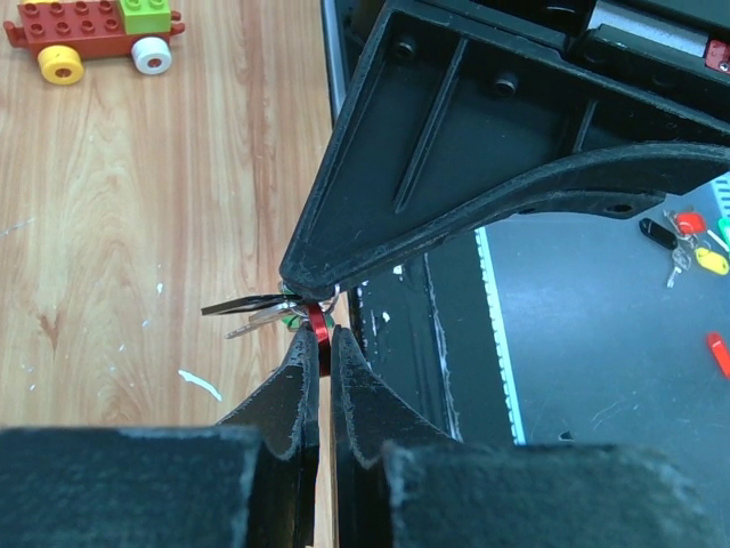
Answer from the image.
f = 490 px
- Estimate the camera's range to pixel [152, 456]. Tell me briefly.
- About 3.3 centimeters.
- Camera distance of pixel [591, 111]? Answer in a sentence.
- Pixel [591, 111] sits about 13.4 centimeters away.
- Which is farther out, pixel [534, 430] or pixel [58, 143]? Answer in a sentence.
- Pixel [534, 430] is further.
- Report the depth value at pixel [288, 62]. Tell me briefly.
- Around 42.6 centimeters.
